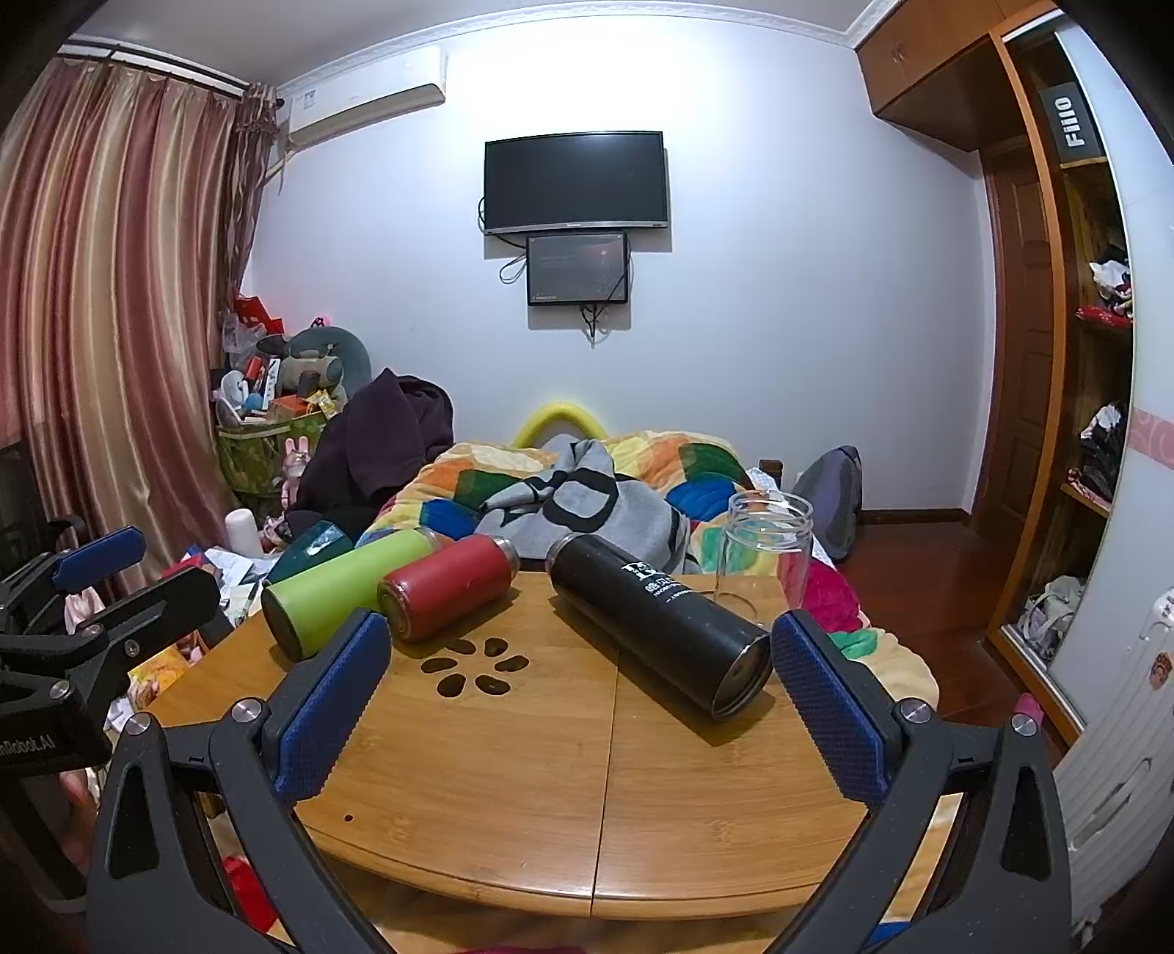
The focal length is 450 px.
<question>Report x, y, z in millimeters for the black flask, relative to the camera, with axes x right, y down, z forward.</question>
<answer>(56, 85, 285)</answer>
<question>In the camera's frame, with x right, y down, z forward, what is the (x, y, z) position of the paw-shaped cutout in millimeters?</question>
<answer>(-74, 134, 320)</answer>
